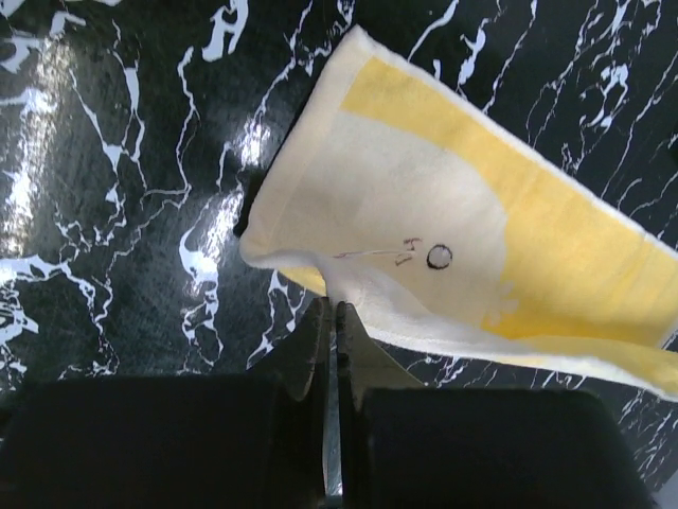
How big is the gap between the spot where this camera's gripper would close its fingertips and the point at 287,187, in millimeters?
98

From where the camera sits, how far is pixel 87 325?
0.713 feet

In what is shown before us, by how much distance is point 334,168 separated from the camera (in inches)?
8.99

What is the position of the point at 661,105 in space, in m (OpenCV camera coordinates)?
(0.235, -0.112, 0.299)

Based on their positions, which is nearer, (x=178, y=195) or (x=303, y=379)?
(x=303, y=379)

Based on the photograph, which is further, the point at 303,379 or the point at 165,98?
the point at 165,98

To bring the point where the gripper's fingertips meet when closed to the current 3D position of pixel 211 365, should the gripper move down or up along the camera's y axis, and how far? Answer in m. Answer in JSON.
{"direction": "down", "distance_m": 0.047}

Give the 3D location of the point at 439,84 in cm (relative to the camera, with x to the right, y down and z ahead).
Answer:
(5.5, -9.7, 23.0)

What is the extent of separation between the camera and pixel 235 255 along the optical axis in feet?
0.756

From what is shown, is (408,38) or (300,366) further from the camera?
(408,38)

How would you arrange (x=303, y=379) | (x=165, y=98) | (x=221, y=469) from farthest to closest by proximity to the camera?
(x=165, y=98) > (x=303, y=379) > (x=221, y=469)

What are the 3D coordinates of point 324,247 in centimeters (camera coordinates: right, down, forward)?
(-0.9, -0.6, 24.7)

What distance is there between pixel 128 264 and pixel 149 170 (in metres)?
0.051

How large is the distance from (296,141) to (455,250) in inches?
5.30

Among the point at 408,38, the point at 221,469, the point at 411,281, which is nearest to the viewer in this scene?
the point at 221,469

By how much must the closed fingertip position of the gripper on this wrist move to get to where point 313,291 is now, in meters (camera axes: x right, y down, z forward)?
(-0.015, 0.001, 0.108)

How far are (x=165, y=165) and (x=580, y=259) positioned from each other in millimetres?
317

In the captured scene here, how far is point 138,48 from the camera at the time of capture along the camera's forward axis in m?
0.175

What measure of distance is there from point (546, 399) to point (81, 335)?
24.3 centimetres

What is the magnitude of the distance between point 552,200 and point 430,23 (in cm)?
15.7

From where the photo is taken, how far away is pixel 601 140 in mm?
292

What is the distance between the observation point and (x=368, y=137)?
22.8 centimetres

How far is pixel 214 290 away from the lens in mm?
235

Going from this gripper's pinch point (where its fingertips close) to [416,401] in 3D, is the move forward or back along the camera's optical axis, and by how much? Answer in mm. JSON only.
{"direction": "back", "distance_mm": 117}

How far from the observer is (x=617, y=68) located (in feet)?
0.887

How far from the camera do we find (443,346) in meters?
0.196
